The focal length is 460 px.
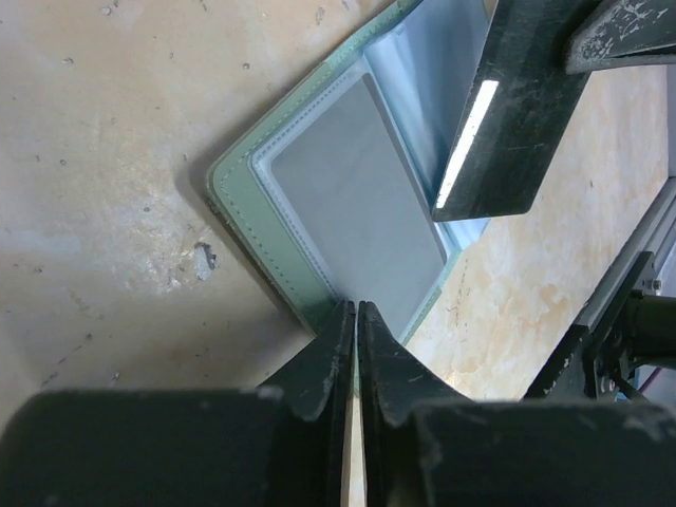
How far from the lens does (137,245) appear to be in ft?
0.360

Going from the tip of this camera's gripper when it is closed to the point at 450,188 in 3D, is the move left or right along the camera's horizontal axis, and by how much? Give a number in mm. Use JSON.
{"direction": "right", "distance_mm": 38}

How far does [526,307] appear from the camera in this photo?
267 millimetres

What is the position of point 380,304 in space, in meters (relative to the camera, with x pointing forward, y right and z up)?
(0.164, 0.016, -0.018)

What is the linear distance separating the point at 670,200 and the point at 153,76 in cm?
63.5

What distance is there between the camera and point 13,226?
9.2 centimetres

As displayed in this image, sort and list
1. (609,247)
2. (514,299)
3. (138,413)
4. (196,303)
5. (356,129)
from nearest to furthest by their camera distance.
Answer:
(138,413) < (196,303) < (356,129) < (514,299) < (609,247)

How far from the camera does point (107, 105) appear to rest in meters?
0.103

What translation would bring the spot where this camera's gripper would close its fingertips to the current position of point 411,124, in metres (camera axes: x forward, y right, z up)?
(0.017, 0.021, 0.067)

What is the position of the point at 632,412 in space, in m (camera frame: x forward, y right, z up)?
(0.031, 0.021, -0.011)

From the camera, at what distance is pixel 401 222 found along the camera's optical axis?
0.552 feet

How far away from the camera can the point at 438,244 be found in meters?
0.187

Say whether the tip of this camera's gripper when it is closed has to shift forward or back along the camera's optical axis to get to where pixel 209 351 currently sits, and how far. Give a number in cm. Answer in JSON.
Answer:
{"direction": "back", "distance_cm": 2.5}

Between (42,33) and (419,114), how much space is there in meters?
0.117

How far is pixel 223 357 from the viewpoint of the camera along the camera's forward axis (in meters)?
0.127

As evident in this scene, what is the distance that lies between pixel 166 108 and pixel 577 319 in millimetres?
349

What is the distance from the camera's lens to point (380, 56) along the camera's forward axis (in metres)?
0.150

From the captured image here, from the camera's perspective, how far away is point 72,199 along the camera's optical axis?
0.099 meters

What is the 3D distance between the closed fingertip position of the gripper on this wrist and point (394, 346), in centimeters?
4.8

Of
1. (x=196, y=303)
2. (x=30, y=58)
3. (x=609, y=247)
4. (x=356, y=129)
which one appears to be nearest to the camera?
(x=30, y=58)

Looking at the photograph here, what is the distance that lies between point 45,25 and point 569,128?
300 mm

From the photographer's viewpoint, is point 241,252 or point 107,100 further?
point 241,252

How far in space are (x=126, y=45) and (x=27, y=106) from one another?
0.026 metres

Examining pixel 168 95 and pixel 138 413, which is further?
pixel 168 95

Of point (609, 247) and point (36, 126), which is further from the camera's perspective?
point (609, 247)

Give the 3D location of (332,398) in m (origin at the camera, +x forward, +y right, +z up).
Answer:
(0.073, -0.001, -0.023)
